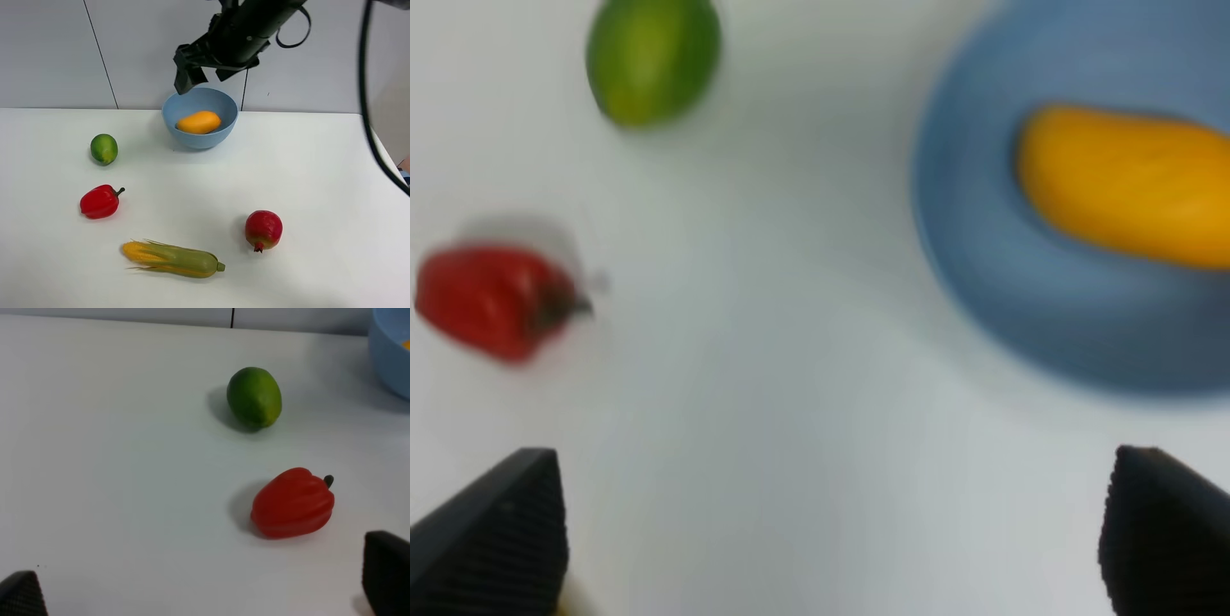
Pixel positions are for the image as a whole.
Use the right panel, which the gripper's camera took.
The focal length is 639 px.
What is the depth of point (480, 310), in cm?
29.9
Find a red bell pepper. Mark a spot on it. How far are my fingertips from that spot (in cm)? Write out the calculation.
Where the fingertips would meet: at (847, 502), depth: about 11.6 cm
Red bell pepper: at (498, 304), depth: about 29.9 cm
Ahead = object depth - fingertip depth = 29.9 - 11.6 = 18.3 cm
Right of the fingertips: about -15.3 cm
Down from the fingertips: about -3.0 cm
Straight-line distance = sqrt(ahead^2 + right^2 + down^2) = sqrt(18.3^2 + (-15.3)^2 + (-3.0)^2) = 24.0 cm
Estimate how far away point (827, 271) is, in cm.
33.6
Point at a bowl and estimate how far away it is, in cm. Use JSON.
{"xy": [987, 245], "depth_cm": 31.3}
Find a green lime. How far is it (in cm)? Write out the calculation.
Pixel: (651, 58)
Opposite edges: (586, 64), (718, 64)
Apparent size = 718 - 586 = 132 px
Actual size: about 6.8 cm
Depth = focal length * actual size / apparent size = 639 * 6.8 / 132 = 32.9 cm
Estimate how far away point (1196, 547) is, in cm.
9.3
